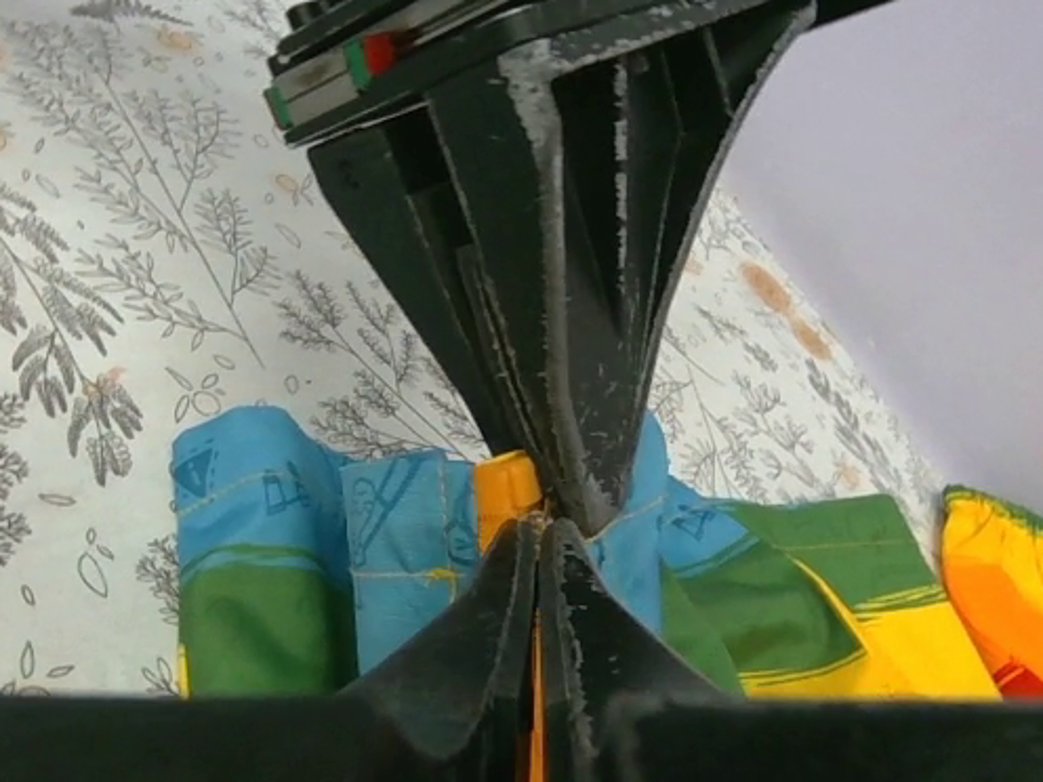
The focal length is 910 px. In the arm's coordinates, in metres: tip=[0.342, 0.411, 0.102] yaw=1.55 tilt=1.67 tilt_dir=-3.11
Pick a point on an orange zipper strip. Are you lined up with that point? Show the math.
Orange zipper strip: at (505, 484)
Spot straight below the gripper: (315, 766)
Gap right in the image ≈ -0.005 m, ignoring height (the point only appears right of the landing spot because of the viewpoint)
Gap up in the image ≈ 0.011 m
Image right, in the arm's axes = (cos(yaw), sin(yaw)) = (cos(1.55), sin(1.55)) = (0.021, 1.000)
Image up, in the arm's axes = (-sin(yaw), cos(yaw)) = (-1.000, 0.021)
Move = gap right · image right + gap up · image up = -0.005 · (0.021, 1.000) + 0.011 · (-1.000, 0.021) = (-0.011, -0.005) m
Target = tip + move = (0.342, 0.411) + (-0.011, -0.005) = (0.331, 0.406) m
Length of the move = √((-0.011)² + (-0.005)²) = 0.012 m
Lined up (within 0.02 m)? 0.012 < 0.02, so yes
